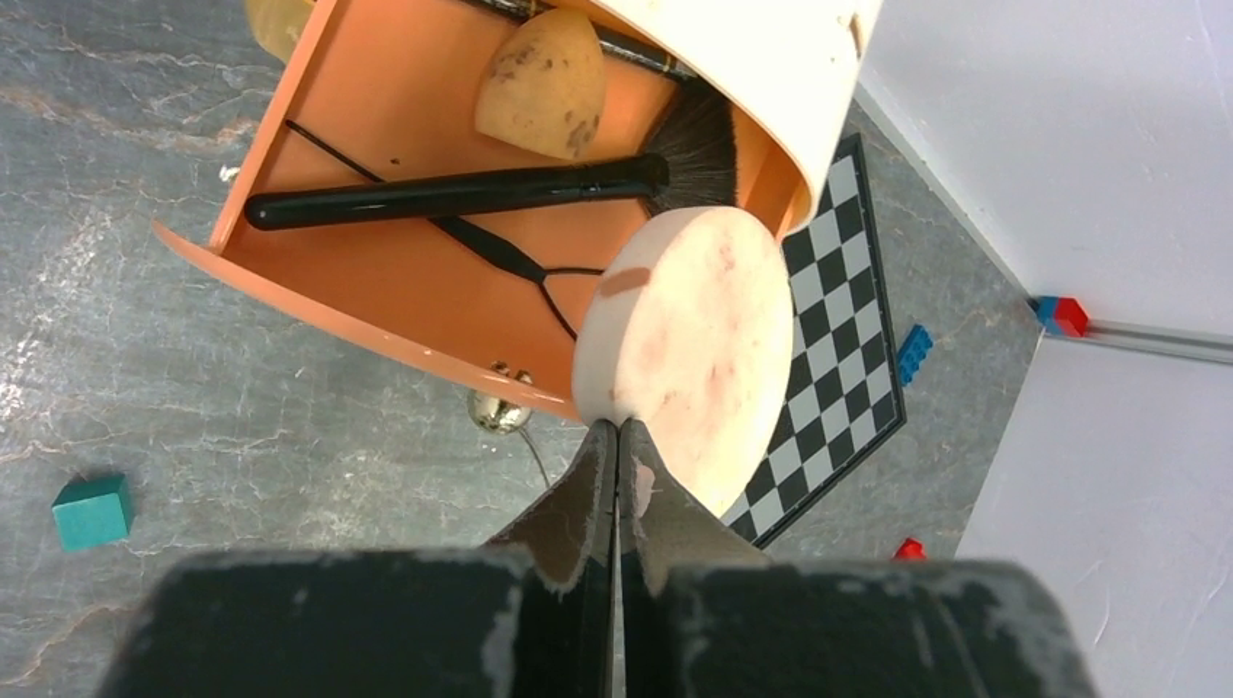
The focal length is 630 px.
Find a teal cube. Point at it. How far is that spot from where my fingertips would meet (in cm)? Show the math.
Where the fingertips would meet: at (618, 429), depth ≈ 14.9 cm
Teal cube: at (92, 508), depth ≈ 30.1 cm
Ahead = object depth - fingertip depth = 30.1 - 14.9 = 15.2 cm
Right of the fingertips ≈ -25.7 cm
Down from the fingertips ≈ 5.8 cm
Distance = √(ahead² + right² + down²) = √(15.2² + (-25.7)² + 5.8²) = 30.4 cm
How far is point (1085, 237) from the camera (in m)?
0.68
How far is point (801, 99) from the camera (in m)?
0.20
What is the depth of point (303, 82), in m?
0.18
